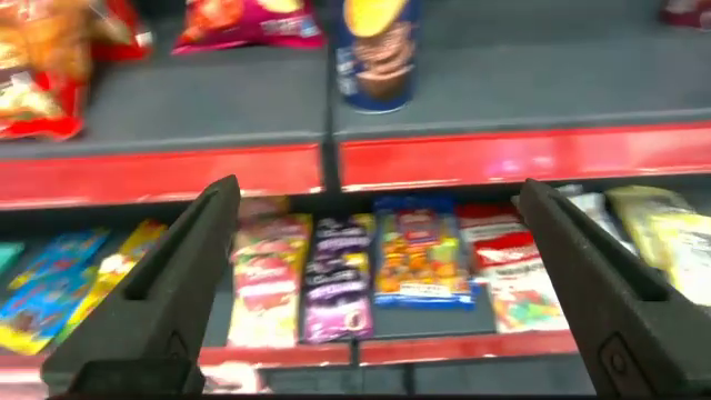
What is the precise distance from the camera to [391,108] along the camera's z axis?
300 millimetres

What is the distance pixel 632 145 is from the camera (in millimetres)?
281

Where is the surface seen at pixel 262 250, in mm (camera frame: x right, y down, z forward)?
(-175, 86, 683)

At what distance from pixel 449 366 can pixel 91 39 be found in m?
0.70

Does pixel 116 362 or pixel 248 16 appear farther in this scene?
pixel 248 16

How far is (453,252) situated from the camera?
0.65m

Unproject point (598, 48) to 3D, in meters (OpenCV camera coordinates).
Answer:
(0.248, -0.160, 0.368)

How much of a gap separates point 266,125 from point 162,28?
0.27 m

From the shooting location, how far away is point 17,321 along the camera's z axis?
68.0 cm

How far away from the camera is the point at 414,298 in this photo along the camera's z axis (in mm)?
603

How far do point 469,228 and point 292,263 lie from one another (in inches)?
13.37

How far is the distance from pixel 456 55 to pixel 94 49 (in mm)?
404

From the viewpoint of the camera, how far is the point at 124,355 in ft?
0.22

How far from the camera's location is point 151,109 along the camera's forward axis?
0.33 metres

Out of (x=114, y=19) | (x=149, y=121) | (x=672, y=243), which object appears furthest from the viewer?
(x=672, y=243)

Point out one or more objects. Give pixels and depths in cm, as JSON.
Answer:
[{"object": "blue can", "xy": [378, 56], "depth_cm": 26.8}]

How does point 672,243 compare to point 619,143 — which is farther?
point 672,243

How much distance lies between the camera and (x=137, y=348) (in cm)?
6.7
